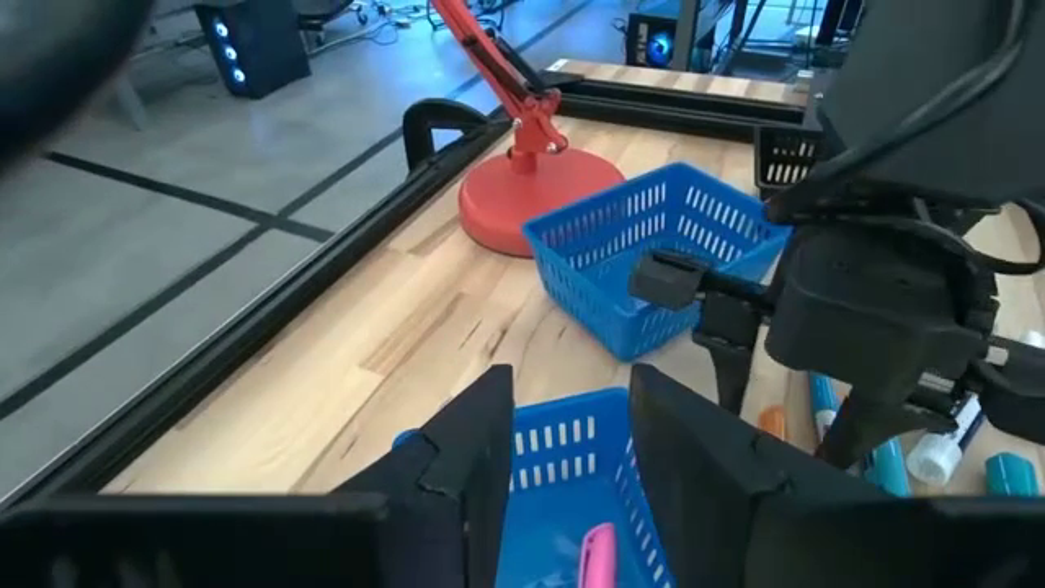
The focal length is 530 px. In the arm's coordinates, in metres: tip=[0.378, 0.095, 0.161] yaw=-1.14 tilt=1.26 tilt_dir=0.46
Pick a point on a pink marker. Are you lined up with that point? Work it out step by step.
Pink marker: pixel (604, 561)
Spot straight below the gripper: below the picture
Offset right in the picture ≈ 0.012 m
Offset up in the picture ≈ 0.038 m
Picture right, in the arm's axes = (cos(yaw), sin(yaw)) = (cos(-1.14), sin(-1.14)) = (0.418, -0.909)
Picture up, in the arm's axes = (-sin(yaw), cos(yaw)) = (0.909, 0.418)
Move = offset right * picture right + offset up * picture up = 0.012 * (0.418, -0.909) + 0.038 * (0.909, 0.418) = (0.040, 0.005) m
Goal = tip + move = (0.378, 0.095) + (0.040, 0.005) = (0.418, 0.100) m
Length of the move = sqrt(0.040^2 + 0.005^2) = 0.040 m
Lined up (within 0.02 m)? 0.040 >= 0.02, so no
